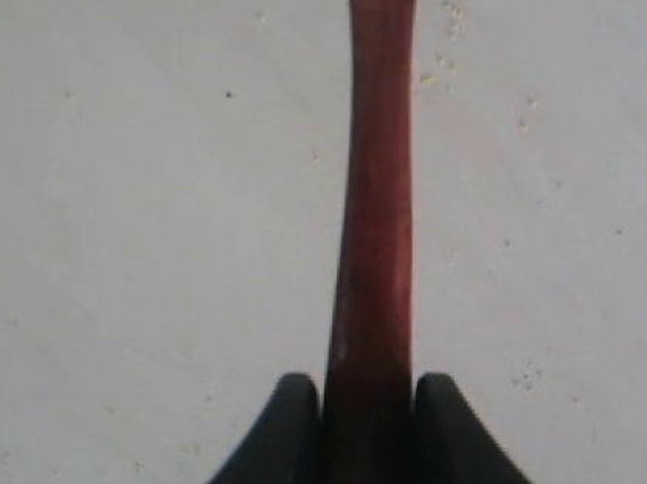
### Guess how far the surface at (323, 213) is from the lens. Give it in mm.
Roughly 248mm.

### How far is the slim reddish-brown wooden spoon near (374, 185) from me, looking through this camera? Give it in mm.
That's 107mm.

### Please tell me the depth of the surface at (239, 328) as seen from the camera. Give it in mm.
Estimated at 263mm.

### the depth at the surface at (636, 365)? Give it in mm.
Roughly 256mm from the viewpoint.

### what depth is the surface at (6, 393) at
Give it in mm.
Approximately 277mm.

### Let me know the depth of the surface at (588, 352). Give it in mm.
I'd estimate 256mm.

